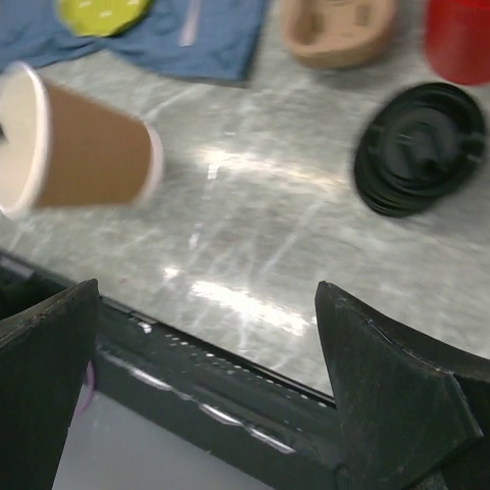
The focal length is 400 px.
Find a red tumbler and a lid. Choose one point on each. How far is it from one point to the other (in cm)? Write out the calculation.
Red tumbler: at (479, 40), depth ≈ 31.3 cm
Lid: at (422, 147), depth ≈ 32.1 cm
Gap in the image plane ≈ 9.3 cm
Depth gap = 32.1 − 31.3 = 0.8 cm
Distance = √(gap in the image plane² + depth gap²) = √(9.3² + 0.8²) = 9.3 cm
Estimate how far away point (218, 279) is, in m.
0.494
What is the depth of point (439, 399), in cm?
6.6
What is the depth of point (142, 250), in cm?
54.5
